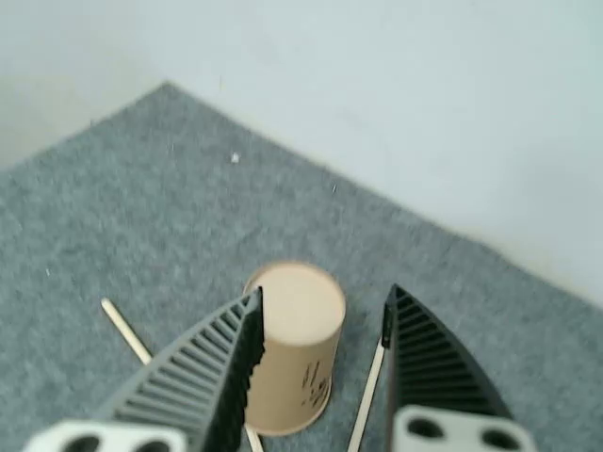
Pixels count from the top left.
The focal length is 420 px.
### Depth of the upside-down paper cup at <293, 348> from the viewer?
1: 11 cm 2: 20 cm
2

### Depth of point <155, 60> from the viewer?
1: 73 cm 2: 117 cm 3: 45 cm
3

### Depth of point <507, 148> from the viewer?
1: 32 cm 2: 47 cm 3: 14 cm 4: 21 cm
1

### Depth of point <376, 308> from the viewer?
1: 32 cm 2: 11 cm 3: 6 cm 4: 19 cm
1

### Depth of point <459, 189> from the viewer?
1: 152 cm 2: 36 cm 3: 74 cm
2

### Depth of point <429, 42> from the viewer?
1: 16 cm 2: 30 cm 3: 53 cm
2

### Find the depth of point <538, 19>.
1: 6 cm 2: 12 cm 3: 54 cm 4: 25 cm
4

